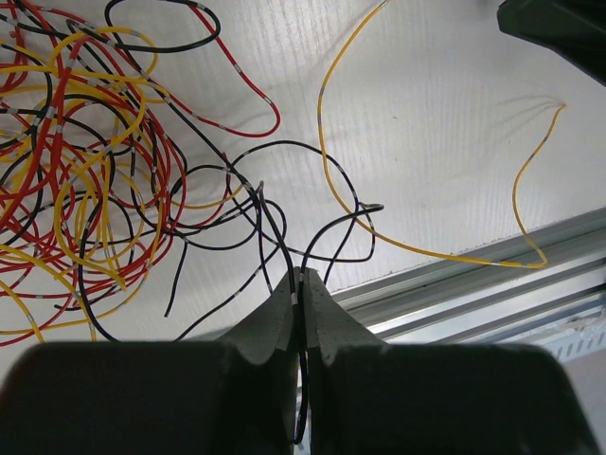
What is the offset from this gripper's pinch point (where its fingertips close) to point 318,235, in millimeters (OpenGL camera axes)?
(18, 18, -71)

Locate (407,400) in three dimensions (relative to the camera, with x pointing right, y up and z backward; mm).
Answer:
(9, -13, -29)

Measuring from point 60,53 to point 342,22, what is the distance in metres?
0.119

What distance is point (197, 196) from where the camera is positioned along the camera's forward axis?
19.3 centimetres

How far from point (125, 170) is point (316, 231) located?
0.350 feet

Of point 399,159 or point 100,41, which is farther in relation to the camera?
point 399,159

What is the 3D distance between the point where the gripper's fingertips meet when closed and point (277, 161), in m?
0.071

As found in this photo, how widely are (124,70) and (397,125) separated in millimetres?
134

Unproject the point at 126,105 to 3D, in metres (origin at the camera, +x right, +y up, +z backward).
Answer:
(-0.067, 0.054, -0.152)

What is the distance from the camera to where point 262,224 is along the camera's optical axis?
0.685 ft

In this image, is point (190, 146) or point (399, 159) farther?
point (399, 159)

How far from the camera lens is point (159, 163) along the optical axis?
175 millimetres

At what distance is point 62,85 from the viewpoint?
0.443 feet

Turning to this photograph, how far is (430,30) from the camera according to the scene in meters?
0.176

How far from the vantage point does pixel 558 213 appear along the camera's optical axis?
252 mm

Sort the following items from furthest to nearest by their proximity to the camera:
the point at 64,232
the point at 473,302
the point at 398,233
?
the point at 473,302 → the point at 398,233 → the point at 64,232

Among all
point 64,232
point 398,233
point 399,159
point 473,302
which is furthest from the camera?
point 473,302

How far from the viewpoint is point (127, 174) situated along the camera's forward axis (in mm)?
180

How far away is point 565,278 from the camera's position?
0.940 feet

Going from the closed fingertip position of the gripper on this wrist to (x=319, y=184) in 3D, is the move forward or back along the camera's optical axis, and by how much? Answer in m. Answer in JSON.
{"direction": "forward", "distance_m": 0.055}

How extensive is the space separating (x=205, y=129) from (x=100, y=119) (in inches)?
1.80

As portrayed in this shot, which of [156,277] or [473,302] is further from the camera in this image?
[473,302]

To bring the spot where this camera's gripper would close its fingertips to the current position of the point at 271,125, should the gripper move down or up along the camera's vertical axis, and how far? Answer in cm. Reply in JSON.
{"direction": "up", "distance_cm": 7.2}

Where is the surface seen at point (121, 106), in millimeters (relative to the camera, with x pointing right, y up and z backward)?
(-69, 54, -153)

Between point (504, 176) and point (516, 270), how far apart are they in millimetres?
85

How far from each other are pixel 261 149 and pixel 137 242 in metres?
0.082

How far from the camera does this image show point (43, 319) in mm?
210
